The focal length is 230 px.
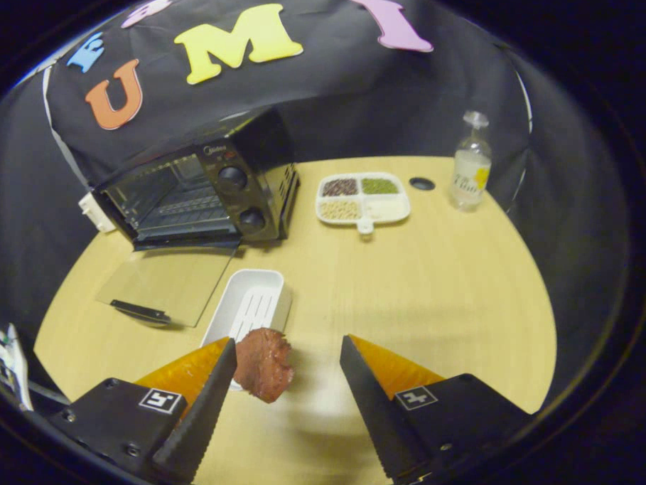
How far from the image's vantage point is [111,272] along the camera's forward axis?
35.5 centimetres

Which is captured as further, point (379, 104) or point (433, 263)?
point (379, 104)

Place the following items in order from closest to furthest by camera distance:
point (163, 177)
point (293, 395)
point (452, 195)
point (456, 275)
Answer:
point (293, 395), point (456, 275), point (452, 195), point (163, 177)

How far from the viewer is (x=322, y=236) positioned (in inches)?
13.92

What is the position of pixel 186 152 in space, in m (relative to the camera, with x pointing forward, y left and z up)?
(0.220, 0.159, 0.129)

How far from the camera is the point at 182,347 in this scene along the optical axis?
8.82 inches

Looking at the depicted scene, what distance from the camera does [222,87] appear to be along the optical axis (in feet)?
1.51

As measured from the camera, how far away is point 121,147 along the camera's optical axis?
1.715 ft

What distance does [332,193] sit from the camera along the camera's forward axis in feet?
1.33

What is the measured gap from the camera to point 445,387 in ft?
0.22

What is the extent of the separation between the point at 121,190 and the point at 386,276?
50.8 centimetres

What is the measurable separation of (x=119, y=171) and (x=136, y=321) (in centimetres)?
30.5

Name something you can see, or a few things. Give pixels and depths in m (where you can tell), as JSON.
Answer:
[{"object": "empty white ribbed tray", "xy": [247, 304], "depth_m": 0.267}, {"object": "white divided dish", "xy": [362, 198], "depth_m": 0.379}, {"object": "wooden table", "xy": [432, 290], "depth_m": 0.263}, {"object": "clear bottle", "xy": [470, 166]}, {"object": "black toaster oven", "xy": [205, 195], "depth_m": 0.423}]

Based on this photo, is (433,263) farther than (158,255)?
No

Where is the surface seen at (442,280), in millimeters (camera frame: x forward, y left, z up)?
(271, -161, -55)

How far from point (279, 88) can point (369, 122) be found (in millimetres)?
271

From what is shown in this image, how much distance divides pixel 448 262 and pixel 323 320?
0.648 feet

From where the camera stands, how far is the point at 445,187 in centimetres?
41.1
